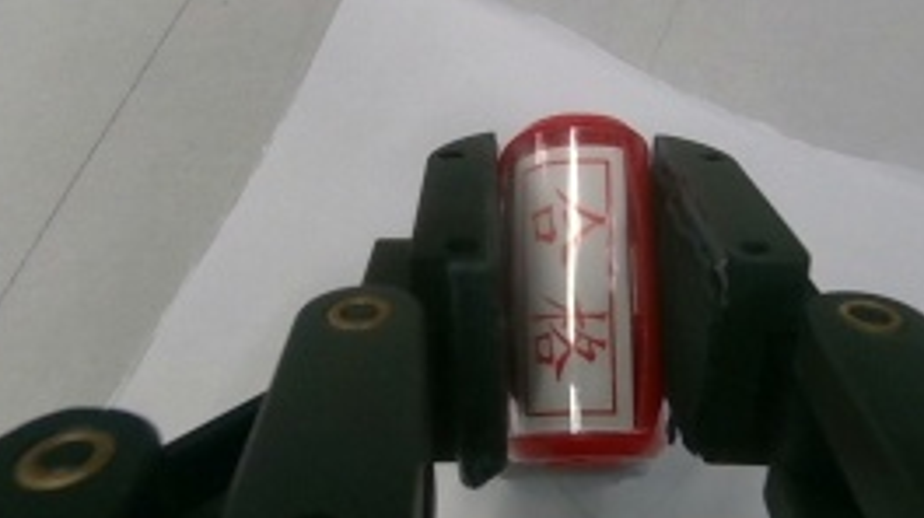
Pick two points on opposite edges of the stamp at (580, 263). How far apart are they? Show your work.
Physical size ≈ 4.8 cm
Edges: (576, 113), (586, 463)
Apparent size = √((586 - 576)² + (463 - 113)²) = 350 px
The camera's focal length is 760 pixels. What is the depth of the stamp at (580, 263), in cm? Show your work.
Depth = focal length · physical size / apparent size = 760 · 4.8 / 350 = 10.4 cm
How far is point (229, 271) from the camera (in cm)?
13.6
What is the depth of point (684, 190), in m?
0.098
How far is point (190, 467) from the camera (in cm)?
7.3
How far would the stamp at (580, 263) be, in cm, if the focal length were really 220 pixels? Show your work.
Depth = focal length · physical size / apparent size = 220 · 4.8 / 350 = 3.0 cm
